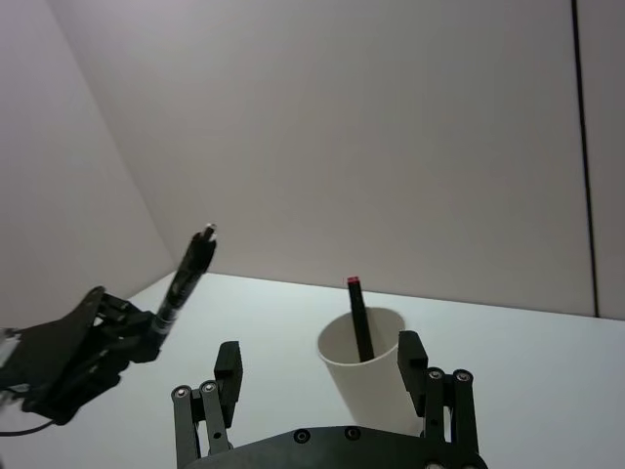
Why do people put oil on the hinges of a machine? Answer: Oil reduces friction, so the parts move smoothly and wear out more slowly.
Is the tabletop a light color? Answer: Yes, it's white.
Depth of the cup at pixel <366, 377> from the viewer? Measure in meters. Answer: about 0.327 metres
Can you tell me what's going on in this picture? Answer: A robot gripper's two dark fingers face a white cup with a black pen-like stick in it, while another black gripper on the left holds a dark pen-like object, all over a white table with pale walls behind.
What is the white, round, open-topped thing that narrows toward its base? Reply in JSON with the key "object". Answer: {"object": "cup"}
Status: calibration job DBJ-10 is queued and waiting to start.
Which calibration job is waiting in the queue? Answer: DBJ-10
